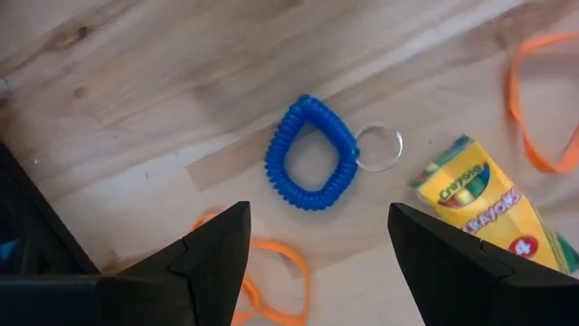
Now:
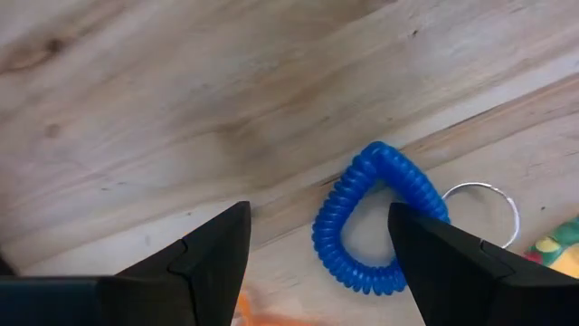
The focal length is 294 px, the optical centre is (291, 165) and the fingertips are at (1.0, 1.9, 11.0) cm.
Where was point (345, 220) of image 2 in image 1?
[284, 158]
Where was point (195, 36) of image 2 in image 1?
[180, 24]
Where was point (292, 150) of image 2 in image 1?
[249, 102]
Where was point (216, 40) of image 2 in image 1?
[193, 26]
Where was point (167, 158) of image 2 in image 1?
[161, 112]
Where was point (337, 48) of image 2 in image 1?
[275, 30]
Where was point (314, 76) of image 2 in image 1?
[261, 49]
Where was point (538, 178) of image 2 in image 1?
[423, 119]
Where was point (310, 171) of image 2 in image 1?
[263, 117]
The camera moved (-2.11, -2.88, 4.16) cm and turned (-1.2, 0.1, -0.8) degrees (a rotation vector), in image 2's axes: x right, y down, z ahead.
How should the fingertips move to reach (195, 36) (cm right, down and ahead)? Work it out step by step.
Same point in image 1: (180, 24)
Lens distortion: small, but there's too little parallax to triangulate reliably
Estimated depth ≈ 9.2 cm
Right of the camera = (x − centre x) × depth ÷ focal length = (195 − 291) × 9.2 ÷ 294 = -3.0 cm
Down from the camera = (y − centre y) × depth ÷ focal length = (36 − 165) × 9.2 ÷ 294 = -4.0 cm
From the fingertips = (right, down, depth) − fingertips = (-3.0, -4.0, 9.2) − (1.0, 1.9, 11.0) = (-4.0, -5.9, -1.8) cm
Is that point where the fingertips would close? no
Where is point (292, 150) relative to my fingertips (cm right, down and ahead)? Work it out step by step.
Same point in image 1: (249, 102)
Lens distortion: small
Corrected for the turn = (249, 102) rotated by (1.2, -0.1, 0.8) degrees = (249, 95)
Shift in y = 95 − 150 = -55 px
Pixels from centre = 95 − 165 = -70 px
Depth = (focal length × move down − pixels from centre × move ahead) ÷ shift = (294 × (-2.88) − (-70) × 4.16) ÷ (-55) = (-846.72 − (-291.2)) ÷ (-55) = -555.52 ÷ (-55) = 10.1 cm
Right of the camera = (x − centre x) × depth ÷ focal length = (292 − 291) × 10.1 ÷ 294 = 0.0 cm
Down from the camera = (y − centre y) × depth ÷ focal length = (150 − 165) × 10.1 ÷ 294 = -0.5 cm
From the fingertips = (right, down, depth) − fingertips = (0.0, -0.5, 10.1) − (1.0, 1.9, 11.0) = (-1.0, -2.4, -0.9) cm
Is that point where the fingertips would close? no
